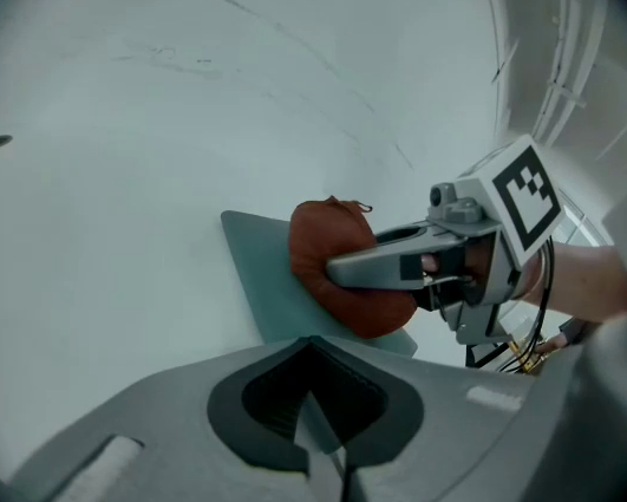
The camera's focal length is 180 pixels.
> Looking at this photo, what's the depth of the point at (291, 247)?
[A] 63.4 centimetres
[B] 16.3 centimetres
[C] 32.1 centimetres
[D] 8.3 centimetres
B
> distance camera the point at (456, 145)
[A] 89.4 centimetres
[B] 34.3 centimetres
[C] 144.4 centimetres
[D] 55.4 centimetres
A
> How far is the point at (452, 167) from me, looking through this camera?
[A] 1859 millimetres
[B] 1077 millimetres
B
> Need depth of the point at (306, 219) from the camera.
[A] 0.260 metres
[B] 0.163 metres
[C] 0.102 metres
B
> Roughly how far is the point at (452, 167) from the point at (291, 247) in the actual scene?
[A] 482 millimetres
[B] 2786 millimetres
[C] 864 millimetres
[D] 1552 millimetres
D
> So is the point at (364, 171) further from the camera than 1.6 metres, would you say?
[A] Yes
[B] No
B
